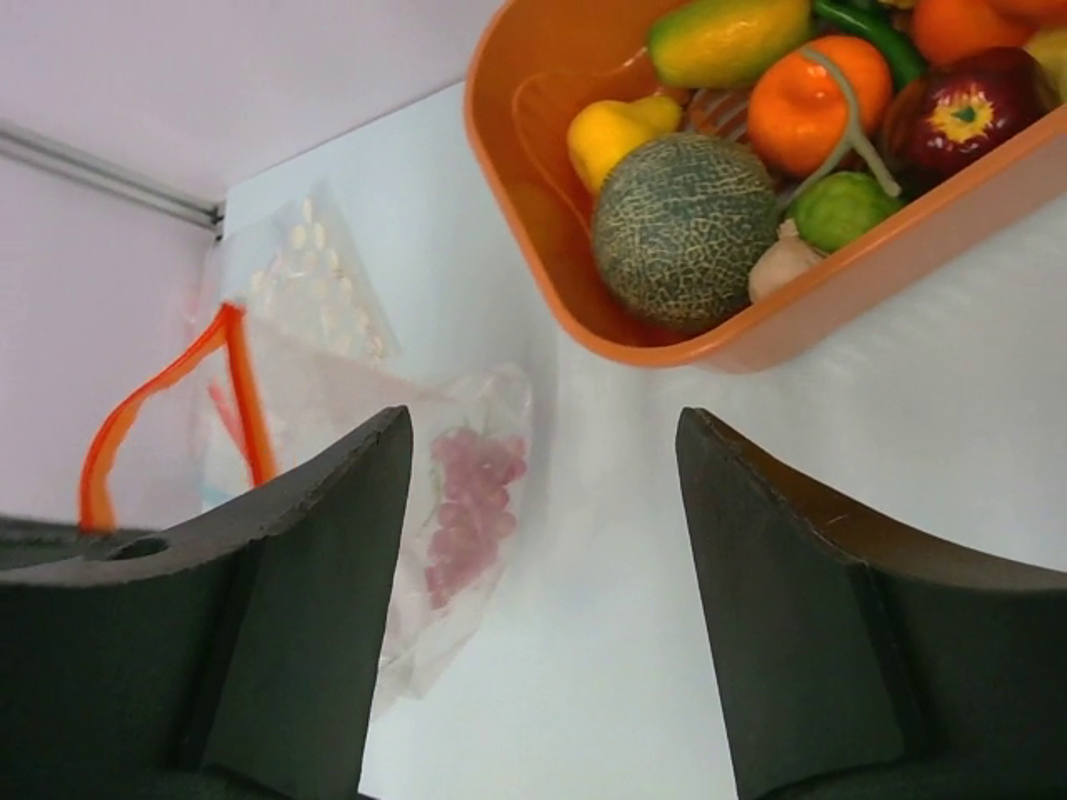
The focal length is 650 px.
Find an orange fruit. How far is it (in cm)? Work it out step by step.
Position in the image: (951, 29)
Edges: (912, 32), (1034, 32)
Size in pixels = 1034 - 912 = 122 px
True size ≈ 6.8 cm
Depth = focal length * true size / size in pixels = 650 * 6.8 / 122 = 36.2 cm
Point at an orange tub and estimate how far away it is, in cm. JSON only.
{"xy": [551, 57], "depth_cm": 45.0}
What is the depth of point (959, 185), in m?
0.26
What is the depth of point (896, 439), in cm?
39.0
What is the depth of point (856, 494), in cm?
39.7
